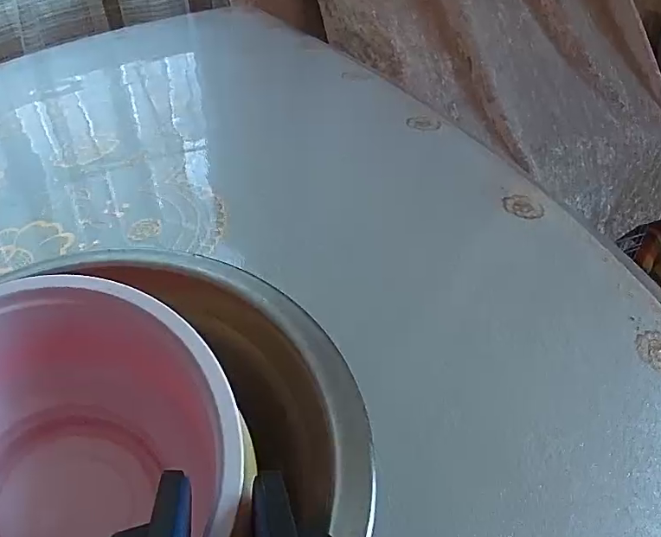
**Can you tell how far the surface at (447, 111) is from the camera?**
35.5 inches

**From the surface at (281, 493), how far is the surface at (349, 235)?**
7.5 inches

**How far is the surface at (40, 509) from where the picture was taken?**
5.4 inches

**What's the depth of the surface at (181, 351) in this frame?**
5.1 inches

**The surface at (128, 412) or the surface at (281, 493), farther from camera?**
The surface at (128, 412)

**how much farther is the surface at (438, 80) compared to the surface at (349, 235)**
23.2 inches

